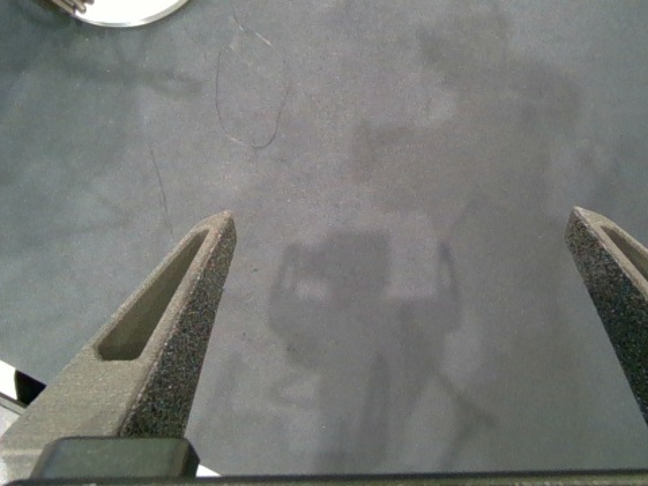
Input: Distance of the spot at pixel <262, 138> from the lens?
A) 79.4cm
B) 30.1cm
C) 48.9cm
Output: B)
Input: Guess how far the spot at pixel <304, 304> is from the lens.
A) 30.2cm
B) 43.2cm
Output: A)
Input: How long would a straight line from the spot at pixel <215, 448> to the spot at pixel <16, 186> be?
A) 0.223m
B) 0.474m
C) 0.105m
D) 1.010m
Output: A)
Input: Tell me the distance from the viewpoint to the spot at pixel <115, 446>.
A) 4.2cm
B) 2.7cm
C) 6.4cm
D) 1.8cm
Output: C)
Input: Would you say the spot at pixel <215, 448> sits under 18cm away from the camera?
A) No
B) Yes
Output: A)
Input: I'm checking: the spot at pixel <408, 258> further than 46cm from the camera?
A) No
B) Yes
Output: A)
